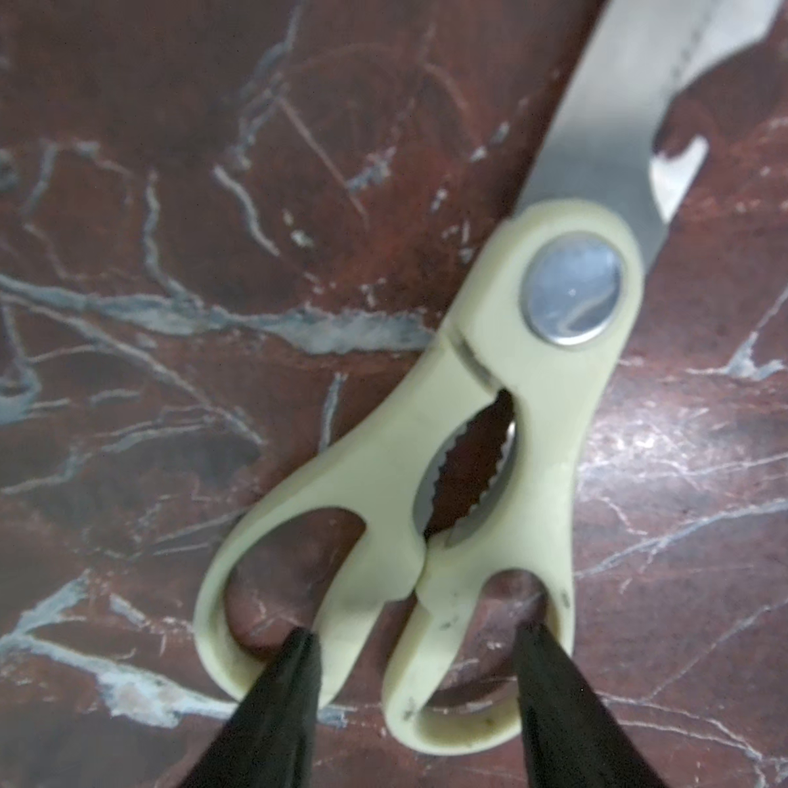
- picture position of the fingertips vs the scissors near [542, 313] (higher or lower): lower
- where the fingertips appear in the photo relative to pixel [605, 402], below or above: below
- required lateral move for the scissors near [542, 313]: right
